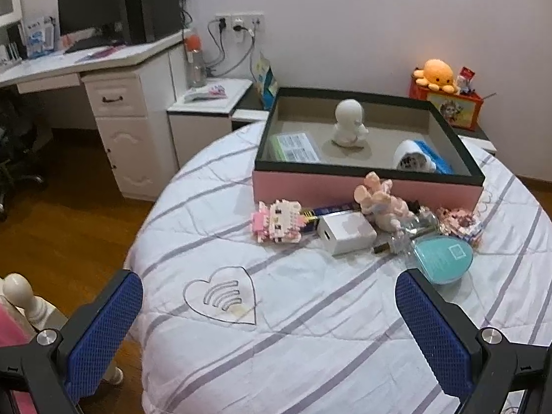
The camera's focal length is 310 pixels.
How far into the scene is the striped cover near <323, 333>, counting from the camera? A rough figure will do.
approximately 0.23m
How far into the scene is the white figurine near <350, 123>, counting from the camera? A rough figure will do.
approximately 0.42m
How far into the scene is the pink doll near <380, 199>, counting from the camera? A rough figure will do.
approximately 0.29m
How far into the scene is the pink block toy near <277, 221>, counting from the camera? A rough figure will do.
approximately 0.30m
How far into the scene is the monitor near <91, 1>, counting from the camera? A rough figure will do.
approximately 1.20m
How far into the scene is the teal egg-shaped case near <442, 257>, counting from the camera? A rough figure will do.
approximately 0.25m
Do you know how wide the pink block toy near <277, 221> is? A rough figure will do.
approximately 0.06m
